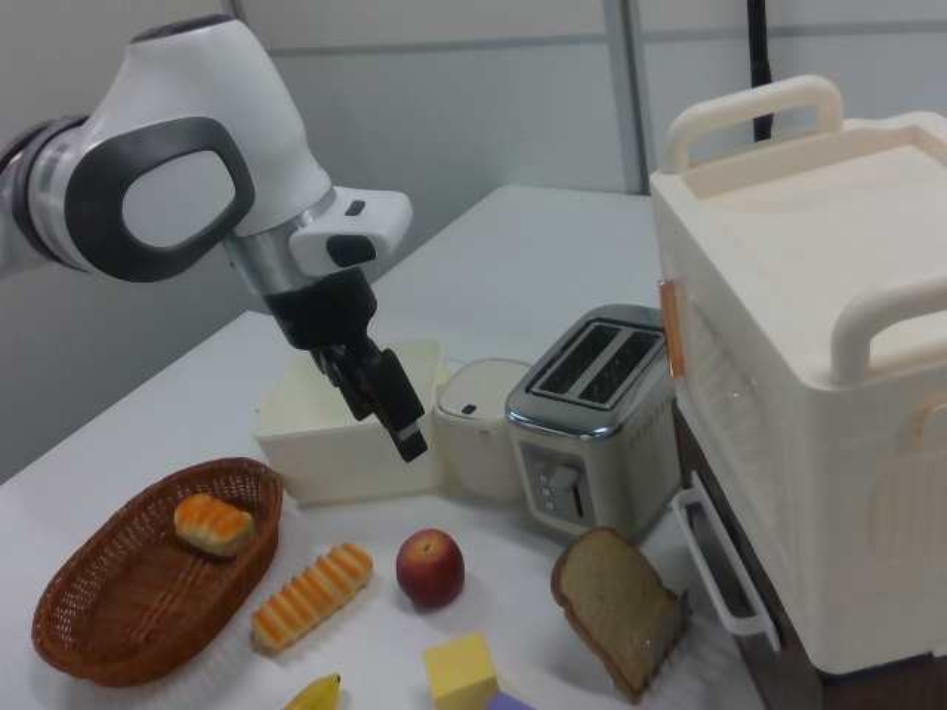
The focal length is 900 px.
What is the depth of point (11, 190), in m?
0.581
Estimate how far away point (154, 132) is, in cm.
52.9
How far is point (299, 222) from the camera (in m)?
0.601
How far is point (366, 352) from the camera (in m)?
0.665
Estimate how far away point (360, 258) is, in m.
0.608
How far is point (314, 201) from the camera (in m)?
0.608
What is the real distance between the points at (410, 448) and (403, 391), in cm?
5.9
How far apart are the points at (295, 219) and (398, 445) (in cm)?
19.5
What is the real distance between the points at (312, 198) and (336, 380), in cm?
18.7
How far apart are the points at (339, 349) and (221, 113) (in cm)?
19.3
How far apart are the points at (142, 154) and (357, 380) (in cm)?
23.4
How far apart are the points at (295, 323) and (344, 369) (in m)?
0.056
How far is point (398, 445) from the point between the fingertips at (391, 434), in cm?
5.4
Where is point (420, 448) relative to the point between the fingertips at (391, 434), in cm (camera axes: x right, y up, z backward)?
2.7, -0.7, 5.0
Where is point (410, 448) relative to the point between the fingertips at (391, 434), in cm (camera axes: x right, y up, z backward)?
2.0, -0.6, 5.5
